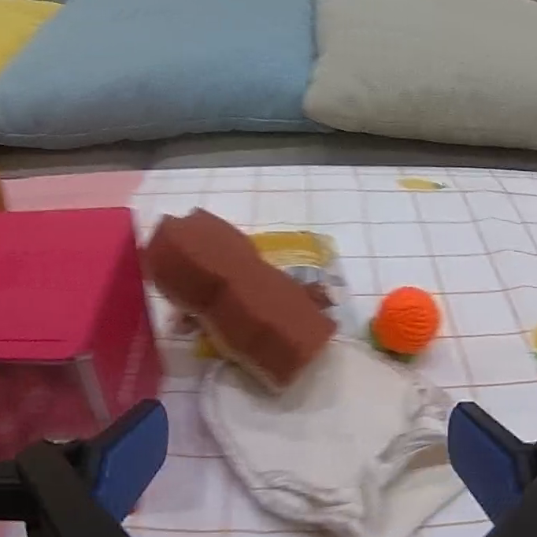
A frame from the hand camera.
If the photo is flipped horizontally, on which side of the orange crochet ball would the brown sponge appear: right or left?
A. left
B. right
B. right
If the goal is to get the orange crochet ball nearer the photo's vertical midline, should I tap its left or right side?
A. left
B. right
B. right
